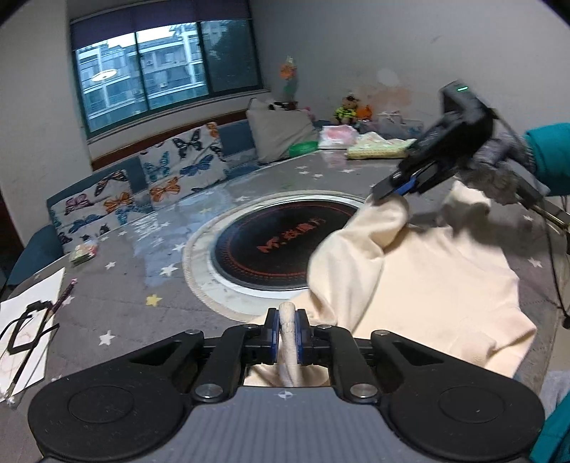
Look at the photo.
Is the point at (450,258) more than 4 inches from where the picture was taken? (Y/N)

Y

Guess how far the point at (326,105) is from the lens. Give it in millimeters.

2266 millimeters

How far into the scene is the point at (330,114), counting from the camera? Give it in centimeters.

228.6 centimeters

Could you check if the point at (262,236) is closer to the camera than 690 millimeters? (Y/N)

Y

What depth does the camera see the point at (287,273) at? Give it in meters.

0.304 meters

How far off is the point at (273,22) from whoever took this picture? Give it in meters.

2.134 meters

